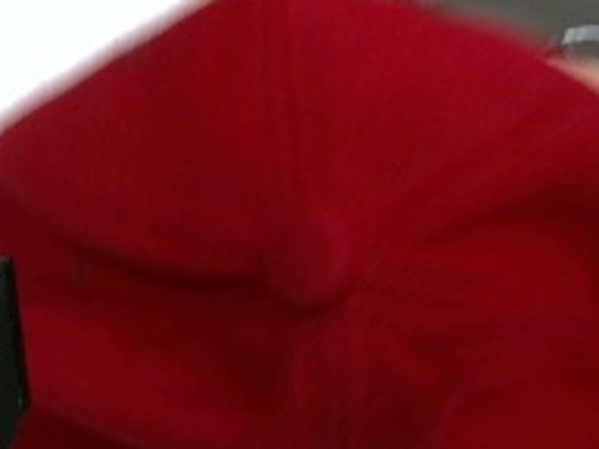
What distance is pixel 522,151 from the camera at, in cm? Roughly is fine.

13 cm

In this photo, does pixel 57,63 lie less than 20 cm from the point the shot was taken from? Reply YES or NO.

NO

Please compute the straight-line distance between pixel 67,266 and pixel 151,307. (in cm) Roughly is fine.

2 cm

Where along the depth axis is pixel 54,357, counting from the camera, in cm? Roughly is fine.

13 cm

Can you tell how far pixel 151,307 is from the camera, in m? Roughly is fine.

0.13 m

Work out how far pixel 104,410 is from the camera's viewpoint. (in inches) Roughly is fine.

5 in

